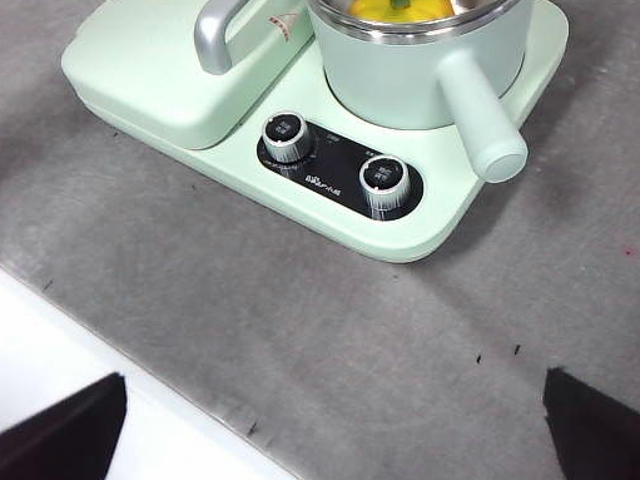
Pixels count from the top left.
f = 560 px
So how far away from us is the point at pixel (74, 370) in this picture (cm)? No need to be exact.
The point at pixel (74, 370) sits 43 cm from the camera.
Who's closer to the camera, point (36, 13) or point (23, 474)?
In this photo, of point (36, 13) and point (23, 474), the one closer to the camera is point (23, 474).
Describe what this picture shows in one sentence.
A pale green cooking appliance with two control knobs, a lidded section and a pot holding something yellow sits on a grey surface, with dark gripper tips at the lower corners of the view.
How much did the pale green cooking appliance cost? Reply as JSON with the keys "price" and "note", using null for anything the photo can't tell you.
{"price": null, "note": "The photo doesn't show what the appliance cost."}
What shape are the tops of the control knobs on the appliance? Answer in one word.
Round
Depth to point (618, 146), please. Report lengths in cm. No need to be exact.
Point (618, 146) has a depth from the camera of 43 cm.
